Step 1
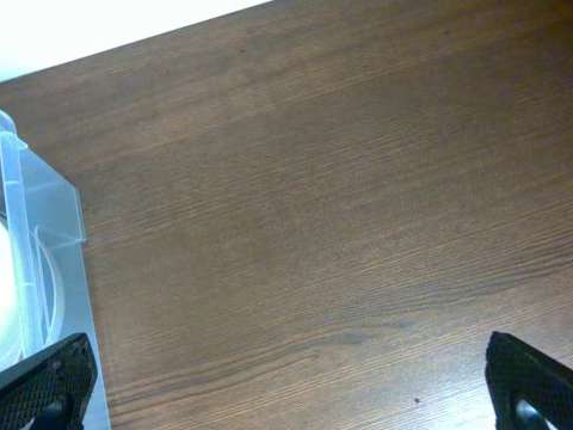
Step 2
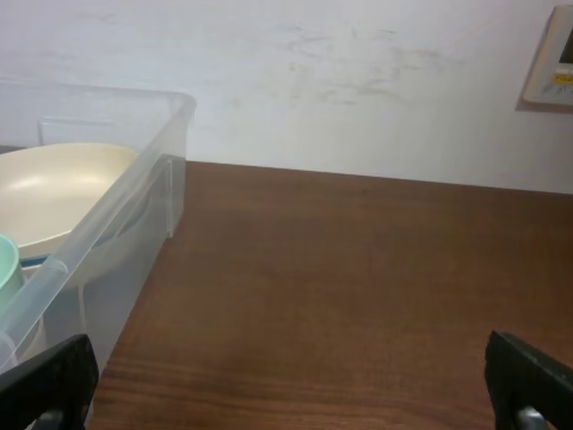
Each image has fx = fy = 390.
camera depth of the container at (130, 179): 25.4 centimeters.
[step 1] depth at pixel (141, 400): 38.0 centimeters.
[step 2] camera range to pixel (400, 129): 59.2 centimeters.
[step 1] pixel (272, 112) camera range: 45.3 centimeters.
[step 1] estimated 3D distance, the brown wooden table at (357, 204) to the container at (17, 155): 31.5 centimeters.
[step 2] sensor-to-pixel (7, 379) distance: 7.0 centimeters.
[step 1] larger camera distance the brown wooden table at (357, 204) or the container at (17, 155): The brown wooden table.
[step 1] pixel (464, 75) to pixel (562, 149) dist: 13.7 centimeters.
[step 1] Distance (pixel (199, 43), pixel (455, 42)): 31.4 centimeters.
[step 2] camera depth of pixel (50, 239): 27.7 centimeters.
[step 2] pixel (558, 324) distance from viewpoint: 36.1 centimeters.
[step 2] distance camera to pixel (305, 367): 29.6 centimeters.
